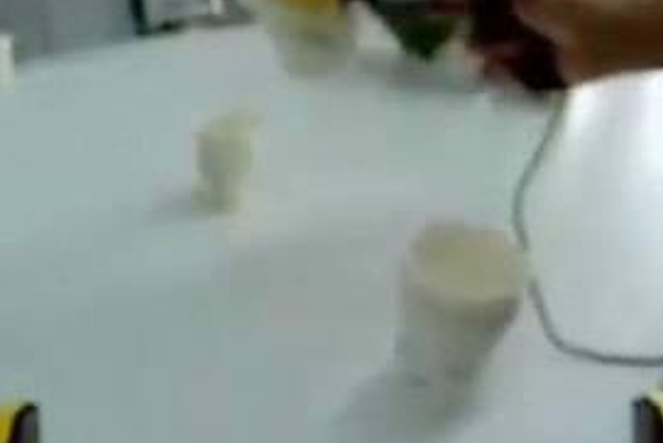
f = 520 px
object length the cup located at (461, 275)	10 centimetres
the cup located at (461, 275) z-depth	28 centimetres
